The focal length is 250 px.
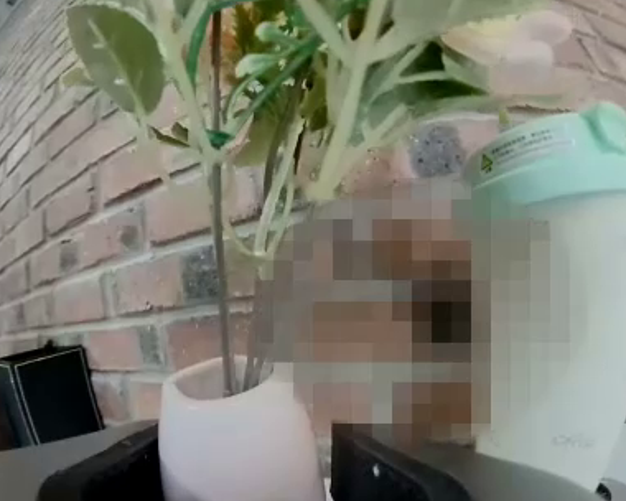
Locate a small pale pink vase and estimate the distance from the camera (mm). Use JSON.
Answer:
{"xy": [236, 493], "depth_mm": 42}

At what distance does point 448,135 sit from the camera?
0.180m

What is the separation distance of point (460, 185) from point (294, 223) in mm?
120

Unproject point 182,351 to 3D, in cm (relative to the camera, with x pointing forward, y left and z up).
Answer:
(17.7, 10.8, -8.4)

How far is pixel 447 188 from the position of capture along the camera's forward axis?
17.6 centimetres

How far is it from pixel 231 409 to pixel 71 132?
387 millimetres

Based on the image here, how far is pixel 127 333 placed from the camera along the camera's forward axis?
18.4cm

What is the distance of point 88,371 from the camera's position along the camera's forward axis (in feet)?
0.588

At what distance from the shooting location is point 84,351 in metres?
0.185

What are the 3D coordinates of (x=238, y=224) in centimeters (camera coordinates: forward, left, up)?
(18.5, 5.6, 2.1)

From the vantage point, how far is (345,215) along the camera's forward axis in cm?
17.9

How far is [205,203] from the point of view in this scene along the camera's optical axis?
18.9 centimetres

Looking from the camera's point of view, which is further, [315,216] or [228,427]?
[315,216]

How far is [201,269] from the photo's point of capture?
184 millimetres

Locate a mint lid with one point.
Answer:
(559, 163)

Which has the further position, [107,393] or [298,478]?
[107,393]

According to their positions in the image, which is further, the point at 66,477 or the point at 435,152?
the point at 435,152

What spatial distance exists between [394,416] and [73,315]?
341 mm
